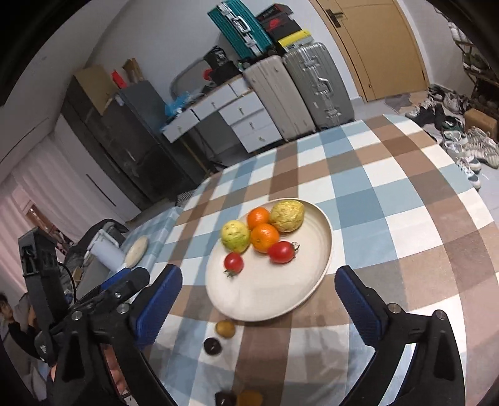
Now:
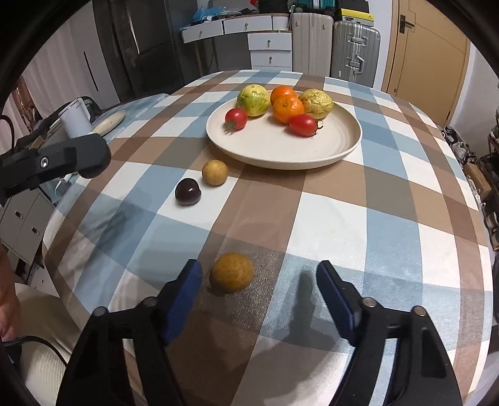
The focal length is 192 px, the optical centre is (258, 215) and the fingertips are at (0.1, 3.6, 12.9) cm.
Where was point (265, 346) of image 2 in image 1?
out of view
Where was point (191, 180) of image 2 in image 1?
[212, 339]
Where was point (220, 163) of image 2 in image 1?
[226, 324]
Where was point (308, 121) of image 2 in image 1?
[283, 249]
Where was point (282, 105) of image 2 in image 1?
[256, 240]
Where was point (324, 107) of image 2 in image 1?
[295, 220]
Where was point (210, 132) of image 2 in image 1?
[211, 291]
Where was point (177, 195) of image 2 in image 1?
[206, 350]
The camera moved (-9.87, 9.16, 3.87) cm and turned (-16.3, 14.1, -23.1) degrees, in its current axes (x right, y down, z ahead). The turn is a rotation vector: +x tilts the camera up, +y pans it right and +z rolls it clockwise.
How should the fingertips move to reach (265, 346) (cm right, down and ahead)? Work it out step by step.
Same point in image 1: out of view, so can't triangulate
Depth by eye ~ 11.2 cm
Right of the camera ~ 0.5 cm
Down from the camera ~ 9.2 cm
Offset = (right, down, depth) - fingertips = (0.5, 9.2, 11.2) - (0.1, 3.6, 12.9) = (0.4, 5.6, -1.7) cm
Between the fingers? no
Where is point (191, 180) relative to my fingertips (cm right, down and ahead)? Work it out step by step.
Same point in image 1: (212, 339)
Lens distortion: too large to triangulate
Depth by eye ~ 17.8 cm
Right of the camera ~ -6.5 cm
Down from the camera ~ -3.4 cm
Offset = (right, down, depth) - fingertips = (-6.5, -3.4, 17.8) - (0.1, 3.6, 12.9) = (-6.6, -7.0, 4.9) cm
Between the fingers? no
